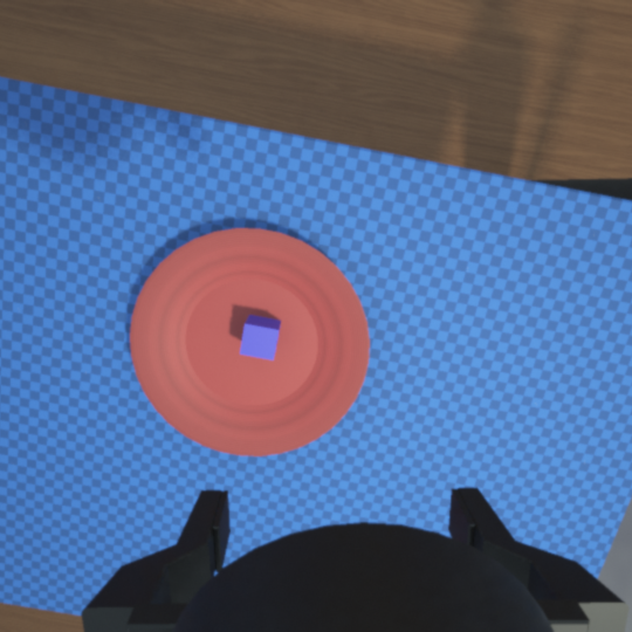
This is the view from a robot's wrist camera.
relative position of point (x=512, y=210) wrt fingertips in gripper coords
[cm]
Answer:
16.5 cm to the right / 7.7 cm up / 29.2 cm forward.
how far to strafe and how far to raise or lower to aim at point (x=43, y=176)
[cm]
Answer:
23.0 cm to the left / 10.4 cm up.
Checking: how far is the plate at (x=207, y=334) from my camera right now? [cm]
Answer:
Around 44.2 cm.
Which one is closer to the fingertips here, the block at (x=260, y=337) or point (x=141, y=508)?
Answer:
The block at (x=260, y=337).
What's the sideways correction so the jaws line up with the plate at (x=207, y=334)? [cm]
Answer:
9.8 cm to the left.
Please estimate how far point (x=43, y=176) lies ahead of the gripper tips along its pointing axis. [cm]
Answer:
Around 30.0 cm.
